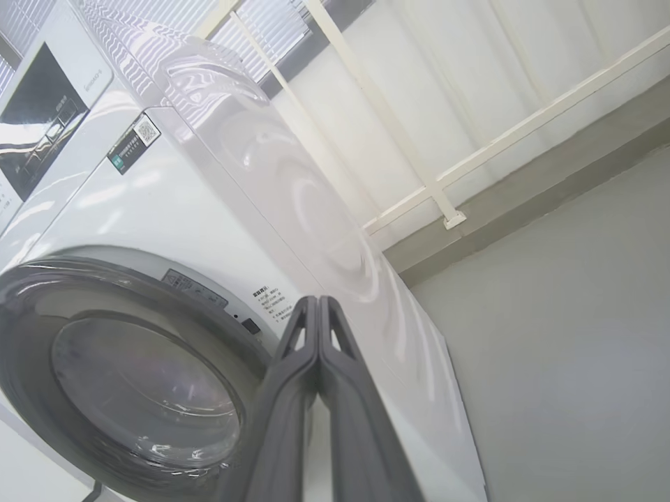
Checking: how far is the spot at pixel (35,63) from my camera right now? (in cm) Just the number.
32.5
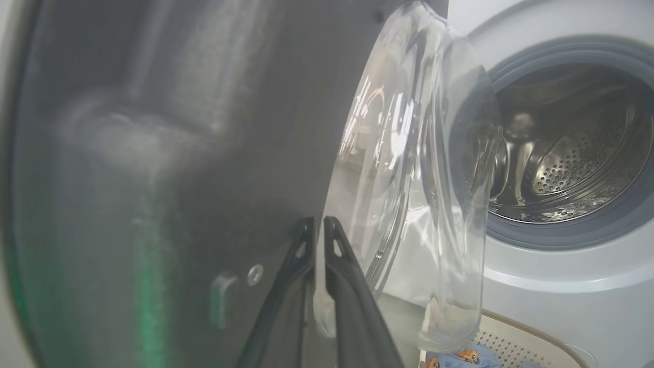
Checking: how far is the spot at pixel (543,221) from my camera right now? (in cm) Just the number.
44.6
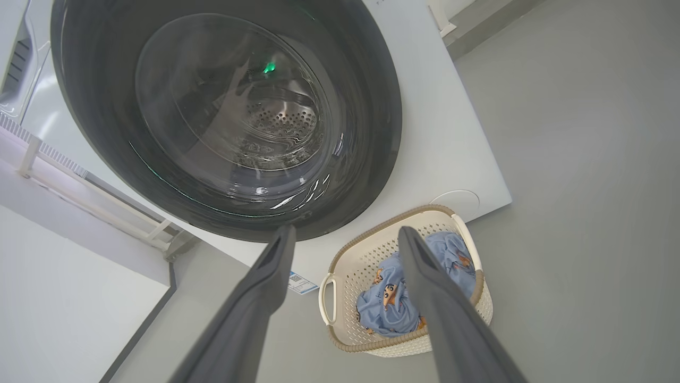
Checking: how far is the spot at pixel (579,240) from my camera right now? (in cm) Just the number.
43.1
